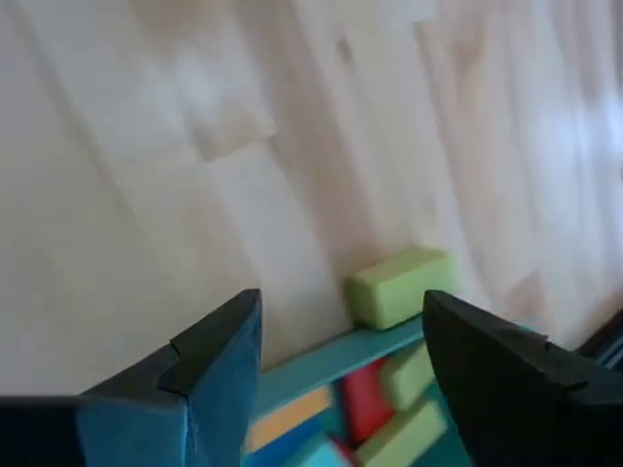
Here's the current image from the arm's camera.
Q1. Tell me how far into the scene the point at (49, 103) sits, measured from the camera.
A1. 18.1 centimeters

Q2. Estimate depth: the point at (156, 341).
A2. 21.8 centimeters

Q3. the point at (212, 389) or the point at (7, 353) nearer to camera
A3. The point at (212, 389)

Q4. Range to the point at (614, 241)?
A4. 40.5 centimeters

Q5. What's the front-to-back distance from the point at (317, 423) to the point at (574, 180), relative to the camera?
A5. 10.1 centimeters

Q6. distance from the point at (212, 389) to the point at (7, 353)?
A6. 17.3 centimeters

